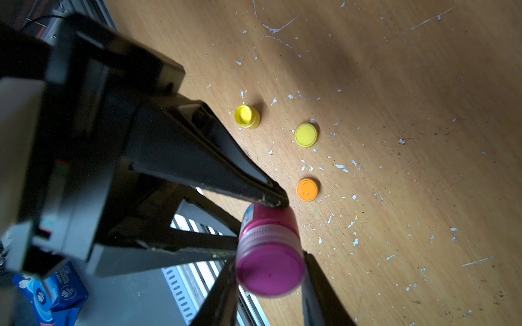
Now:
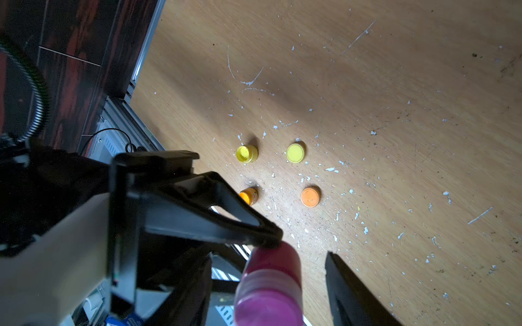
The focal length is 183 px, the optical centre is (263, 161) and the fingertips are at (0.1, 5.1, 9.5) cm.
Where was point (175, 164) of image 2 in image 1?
[169, 76]
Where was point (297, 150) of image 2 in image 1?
[308, 132]
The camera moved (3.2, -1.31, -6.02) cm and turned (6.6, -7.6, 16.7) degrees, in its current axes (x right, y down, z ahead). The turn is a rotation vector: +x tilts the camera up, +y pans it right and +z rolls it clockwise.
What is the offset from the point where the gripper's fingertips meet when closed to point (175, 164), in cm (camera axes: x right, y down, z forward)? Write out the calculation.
Same point in image 1: (169, 76)
Lens distortion: small
With the camera's turn undone = (169, 76) rotated by (-6.6, 7.6, -16.7) degrees = (185, 128)
Parallax in y = 128 − 164 = -36 px
Pixels from centre = 128 − 161 = -33 px
Depth = (focal length × move down − pixels from centre × move ahead) ÷ parallax = (183 × (-1.31) − (-33) × (-6.02)) ÷ (-36) = (-239.73 − 198.66) ÷ (-36) = -438.39 ÷ (-36) = 12.2 cm
Right of the camera = (x − centre x) × depth ÷ focal length = (175 − 263) × 12.2 ÷ 183 = -5.9 cm
Down from the camera = (y − centre y) × depth ÷ focal length = (164 − 161) × 12.2 ÷ 183 = 0.2 cm
Offset = (right, down, depth) − fingertips = (-5.9, 0.2, 12.2) − (0.1, 5.1, 9.5) = (-6.0, -4.9, 2.7) cm
Between the fingers? no
